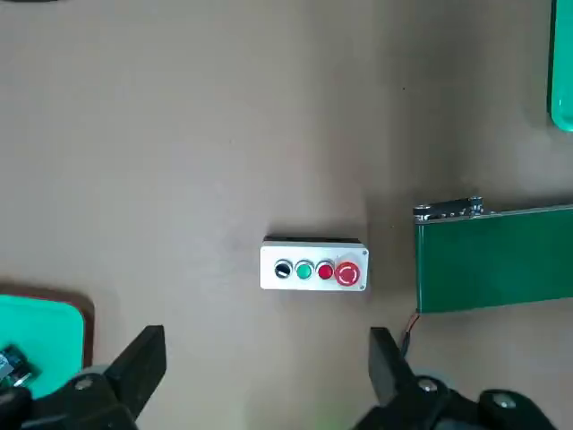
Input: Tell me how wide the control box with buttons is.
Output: 84 mm
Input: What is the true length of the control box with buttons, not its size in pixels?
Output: 170 mm
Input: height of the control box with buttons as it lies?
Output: 88 mm
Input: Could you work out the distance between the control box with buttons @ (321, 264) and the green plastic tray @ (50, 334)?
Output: 504 mm
